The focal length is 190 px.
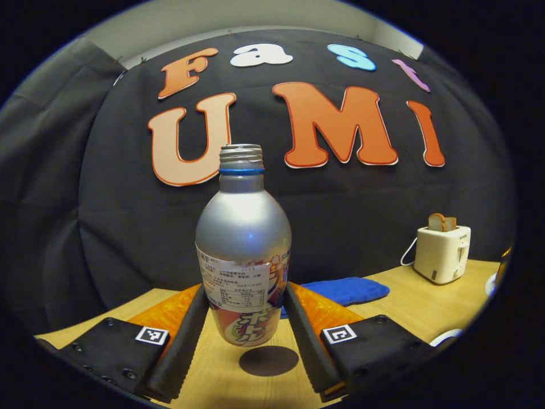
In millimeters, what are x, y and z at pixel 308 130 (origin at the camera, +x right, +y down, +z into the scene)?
(104, -224, 447)

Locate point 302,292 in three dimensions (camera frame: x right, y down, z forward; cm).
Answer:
(2.6, 7.6, 12.4)

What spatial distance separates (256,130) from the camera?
0.448m

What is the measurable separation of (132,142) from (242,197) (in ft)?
1.874

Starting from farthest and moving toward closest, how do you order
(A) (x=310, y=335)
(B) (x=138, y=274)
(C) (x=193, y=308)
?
(B) (x=138, y=274) > (C) (x=193, y=308) > (A) (x=310, y=335)

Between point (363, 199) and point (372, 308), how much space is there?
1.046 feet

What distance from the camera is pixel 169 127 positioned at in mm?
429

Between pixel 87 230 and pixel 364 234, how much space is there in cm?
90.5

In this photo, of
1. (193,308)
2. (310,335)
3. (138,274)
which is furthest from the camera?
(138,274)

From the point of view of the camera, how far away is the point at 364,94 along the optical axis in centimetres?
45.4

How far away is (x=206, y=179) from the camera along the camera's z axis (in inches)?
17.35

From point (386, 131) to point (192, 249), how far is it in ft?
2.328

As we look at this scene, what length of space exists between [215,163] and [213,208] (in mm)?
382

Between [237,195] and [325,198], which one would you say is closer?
[237,195]

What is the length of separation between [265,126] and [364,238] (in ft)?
1.462

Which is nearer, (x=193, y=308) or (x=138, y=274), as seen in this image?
(x=193, y=308)

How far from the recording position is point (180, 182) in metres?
0.433

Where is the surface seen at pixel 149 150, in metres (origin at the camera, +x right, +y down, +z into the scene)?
(-0.358, -0.189, 0.426)

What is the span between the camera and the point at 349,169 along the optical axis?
0.458 m

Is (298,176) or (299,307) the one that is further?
(298,176)

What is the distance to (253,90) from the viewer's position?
449 mm

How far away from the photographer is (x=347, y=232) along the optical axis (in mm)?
465

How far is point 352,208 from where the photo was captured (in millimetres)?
464
